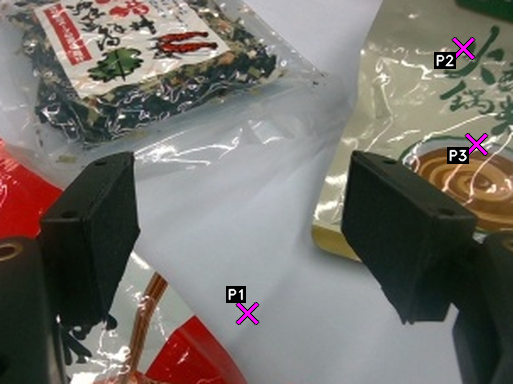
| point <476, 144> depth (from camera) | 7.1 inches |
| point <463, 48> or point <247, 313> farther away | Point <463, 48> |
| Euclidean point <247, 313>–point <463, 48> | 6.7 inches |
